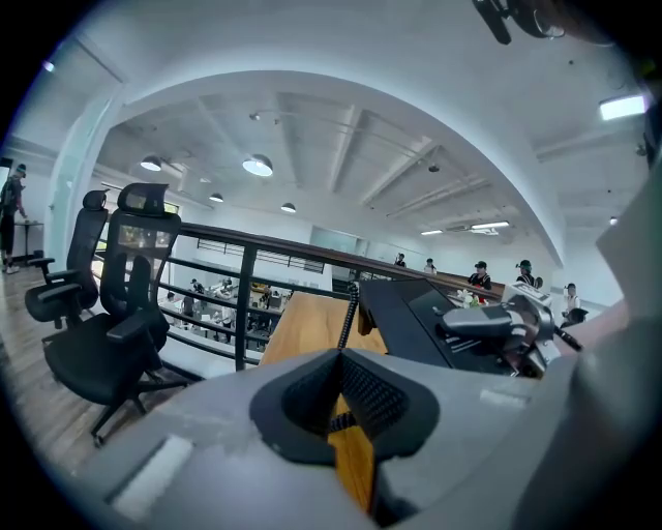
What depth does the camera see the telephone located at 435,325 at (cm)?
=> I'd say 15.1 centimeters.
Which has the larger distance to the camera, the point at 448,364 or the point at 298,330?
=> The point at 298,330 sits farther back.
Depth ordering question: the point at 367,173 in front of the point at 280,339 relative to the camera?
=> no
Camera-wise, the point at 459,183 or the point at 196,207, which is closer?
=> That would be the point at 459,183.
